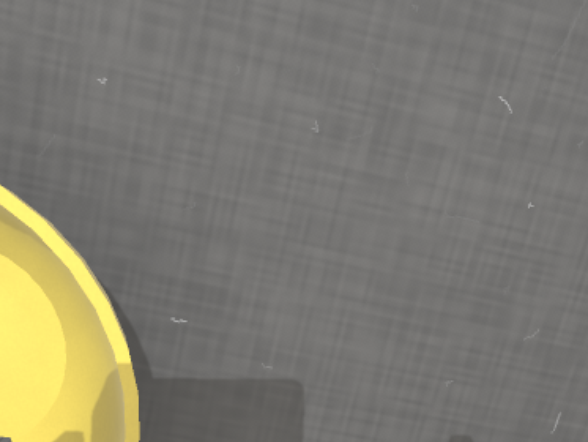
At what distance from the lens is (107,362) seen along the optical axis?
5.24 inches

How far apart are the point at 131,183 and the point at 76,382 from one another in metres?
0.056

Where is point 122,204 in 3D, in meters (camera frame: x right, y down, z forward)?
(-0.046, -0.004, 0.148)

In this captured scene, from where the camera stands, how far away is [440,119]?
0.483 ft

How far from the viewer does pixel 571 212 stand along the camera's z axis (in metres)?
0.153

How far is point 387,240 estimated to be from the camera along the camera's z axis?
5.98 inches

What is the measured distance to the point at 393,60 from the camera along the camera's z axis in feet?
0.474

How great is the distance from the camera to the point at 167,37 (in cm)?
14.2

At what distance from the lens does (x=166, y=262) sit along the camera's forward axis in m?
0.151

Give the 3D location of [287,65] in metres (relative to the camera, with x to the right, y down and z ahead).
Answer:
(-0.001, -0.040, 0.144)

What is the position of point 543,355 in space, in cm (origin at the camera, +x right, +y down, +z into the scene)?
(7.4, 4.0, 15.9)

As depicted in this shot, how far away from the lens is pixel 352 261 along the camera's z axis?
152mm

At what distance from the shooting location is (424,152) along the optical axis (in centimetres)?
14.8
